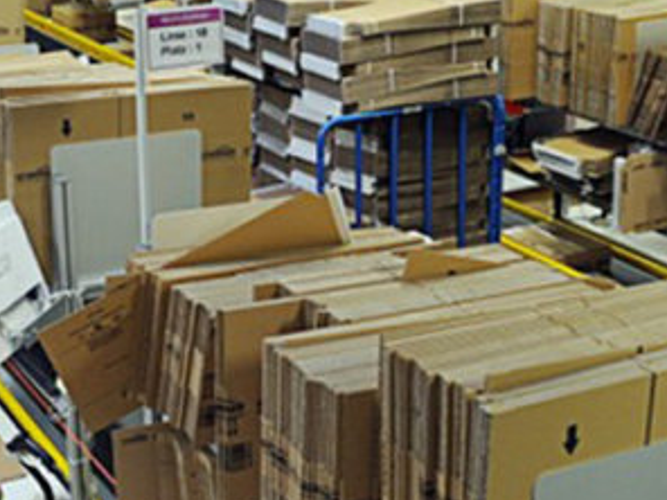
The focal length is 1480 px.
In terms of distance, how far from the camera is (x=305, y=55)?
7339mm

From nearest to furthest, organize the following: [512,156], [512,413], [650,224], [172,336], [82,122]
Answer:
1. [512,413]
2. [172,336]
3. [82,122]
4. [650,224]
5. [512,156]

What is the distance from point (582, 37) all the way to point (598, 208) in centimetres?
104

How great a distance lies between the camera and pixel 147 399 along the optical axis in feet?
11.4

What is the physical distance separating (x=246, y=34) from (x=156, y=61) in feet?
7.61

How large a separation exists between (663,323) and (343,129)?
4.99 metres

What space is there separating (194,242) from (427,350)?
131 centimetres

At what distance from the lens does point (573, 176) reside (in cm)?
747

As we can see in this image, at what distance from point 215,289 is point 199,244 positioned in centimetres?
42

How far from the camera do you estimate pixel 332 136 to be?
7653 millimetres

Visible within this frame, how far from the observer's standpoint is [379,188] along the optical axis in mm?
7519

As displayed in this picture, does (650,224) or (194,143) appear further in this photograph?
(650,224)

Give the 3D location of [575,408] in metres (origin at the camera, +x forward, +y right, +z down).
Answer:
(2.34, 0.38, 0.25)

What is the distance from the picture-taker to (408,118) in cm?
746

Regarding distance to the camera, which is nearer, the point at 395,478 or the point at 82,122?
the point at 395,478

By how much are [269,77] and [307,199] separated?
449cm

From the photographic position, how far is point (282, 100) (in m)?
8.18

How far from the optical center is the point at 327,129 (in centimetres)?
705

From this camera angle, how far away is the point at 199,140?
4.94 metres

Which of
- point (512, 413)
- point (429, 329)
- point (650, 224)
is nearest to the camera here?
point (512, 413)

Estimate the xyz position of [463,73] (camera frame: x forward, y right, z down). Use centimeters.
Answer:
(735, 63, -87)

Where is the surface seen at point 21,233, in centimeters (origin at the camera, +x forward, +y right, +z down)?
(394, -84, -4)

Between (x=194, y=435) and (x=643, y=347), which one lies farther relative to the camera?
(x=194, y=435)
